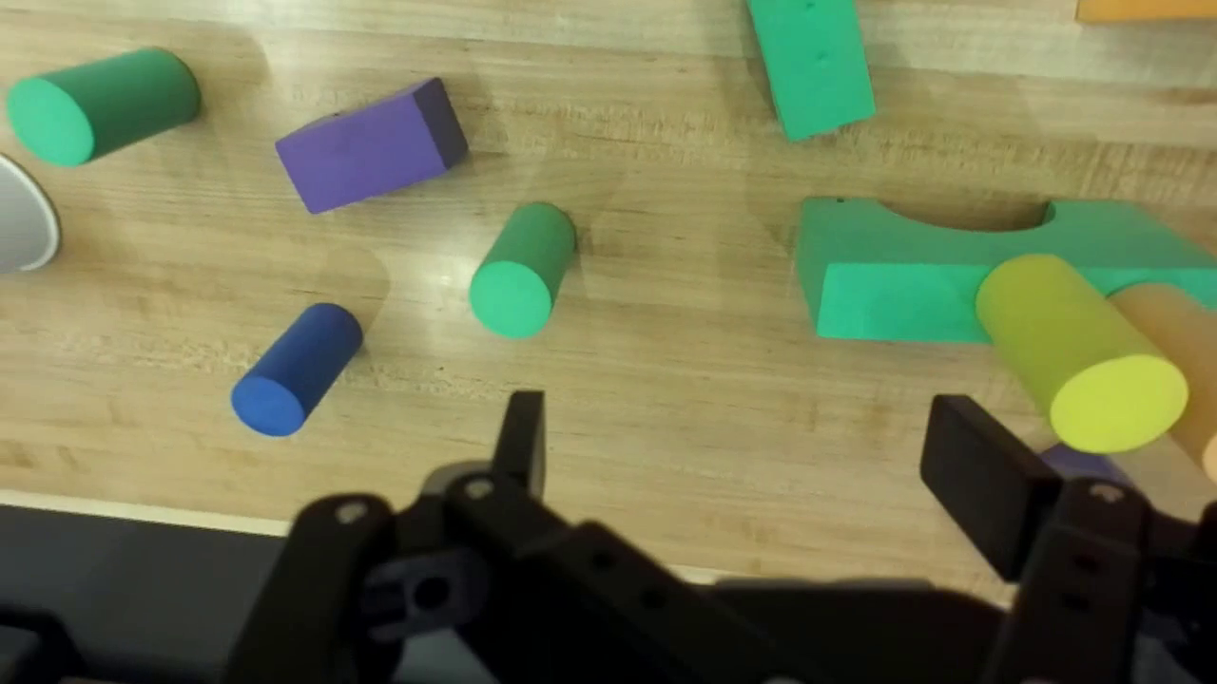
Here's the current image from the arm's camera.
Q1. Seen from the camera, which direction should I sweep my arm to get from the green cylinder at column 99, row 105 over to the small green block at column 809, row 31: left or right?
A1. right

Q2. Quick one: tapping the green cylinder at column 99, row 105 to move it farther from the small green block at column 809, row 31. left or right side, as seen in the image?
A2. right

